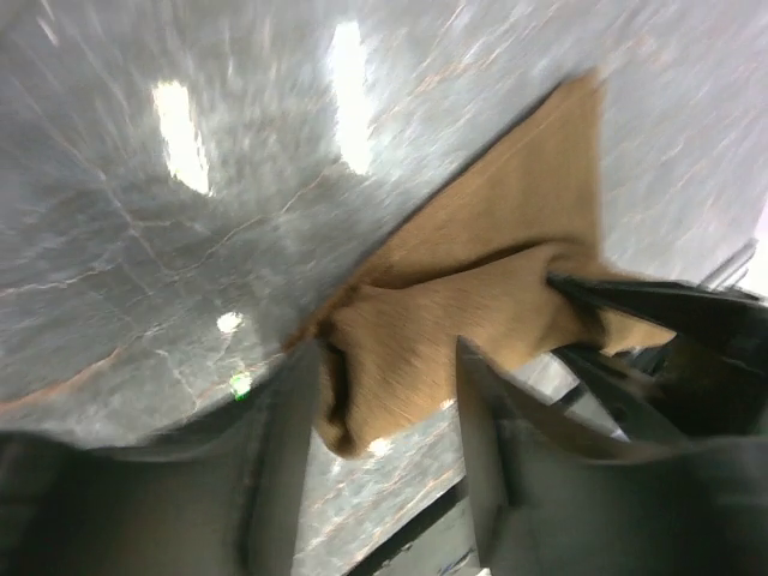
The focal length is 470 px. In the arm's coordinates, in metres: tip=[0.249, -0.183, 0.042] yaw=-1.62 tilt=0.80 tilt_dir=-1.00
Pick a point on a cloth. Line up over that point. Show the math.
Cloth: pixel (462, 269)
Spot straight below the gripper: (335, 315)
Gap right in the image ≈ 0.071 m
Gap up in the image ≈ -0.003 m
Image right, in the arm's axes = (cos(yaw), sin(yaw)) = (cos(-1.62), sin(-1.62)) = (-0.049, -0.999)
Image up, in the arm's axes = (-sin(yaw), cos(yaw)) = (0.999, -0.049)
Move = gap right × image right + gap up × image up = 0.071 × (-0.049, -0.999) + (-0.003) × (0.999, -0.049) = (-0.006, -0.071) m
Goal = tip + move = (0.249, -0.183) + (-0.006, -0.071) = (0.243, -0.254) m
Distance to move = √((-0.006)² + (-0.071)²) = 0.071 m
Already lined up (within 0.02 m)? 0.071 ≥ 0.02, so no
